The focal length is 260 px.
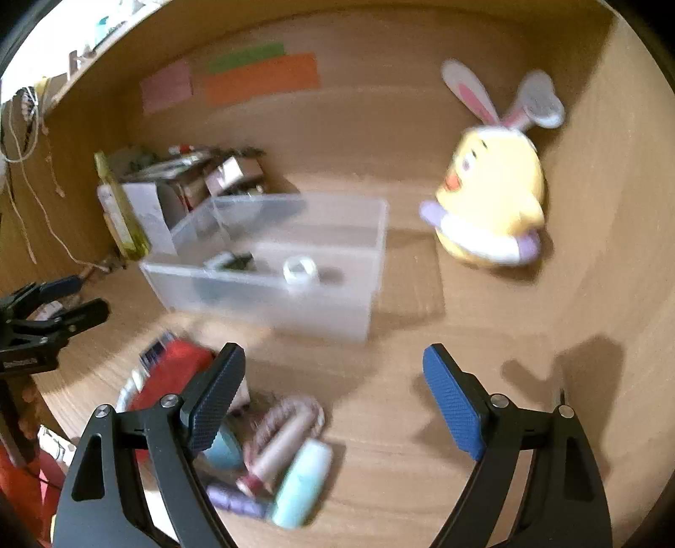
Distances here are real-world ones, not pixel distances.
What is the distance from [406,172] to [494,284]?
0.217 metres

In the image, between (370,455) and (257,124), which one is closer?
(370,455)

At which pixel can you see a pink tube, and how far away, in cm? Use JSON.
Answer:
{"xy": [279, 451], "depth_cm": 15.1}

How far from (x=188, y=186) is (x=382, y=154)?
1.022 feet

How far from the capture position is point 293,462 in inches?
6.04

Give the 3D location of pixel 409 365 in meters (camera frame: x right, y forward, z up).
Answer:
(0.070, 0.219, -0.077)

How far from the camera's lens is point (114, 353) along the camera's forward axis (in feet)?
0.771

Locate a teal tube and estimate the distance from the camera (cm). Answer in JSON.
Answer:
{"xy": [302, 485], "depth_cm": 13.6}

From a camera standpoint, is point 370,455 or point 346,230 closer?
point 370,455

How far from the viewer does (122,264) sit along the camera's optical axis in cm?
37.3

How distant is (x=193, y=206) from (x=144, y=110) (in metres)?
0.288

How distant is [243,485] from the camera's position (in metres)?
0.124

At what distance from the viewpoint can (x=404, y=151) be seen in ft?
1.155

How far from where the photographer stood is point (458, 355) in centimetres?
22.0

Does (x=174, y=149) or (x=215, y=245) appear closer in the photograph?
(x=215, y=245)

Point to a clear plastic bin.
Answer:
(262,304)

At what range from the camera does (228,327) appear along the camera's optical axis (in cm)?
26.5

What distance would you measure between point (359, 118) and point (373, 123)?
0.076 feet

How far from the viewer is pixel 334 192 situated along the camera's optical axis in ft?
1.393

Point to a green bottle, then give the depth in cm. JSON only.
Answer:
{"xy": [122, 211], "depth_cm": 32.8}

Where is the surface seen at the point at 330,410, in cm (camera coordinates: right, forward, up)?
(-0.2, 19.4, -10.7)

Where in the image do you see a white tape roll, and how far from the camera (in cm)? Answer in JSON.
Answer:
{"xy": [301, 270], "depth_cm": 28.6}

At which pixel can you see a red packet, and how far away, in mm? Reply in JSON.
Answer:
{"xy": [173, 371], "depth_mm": 192}
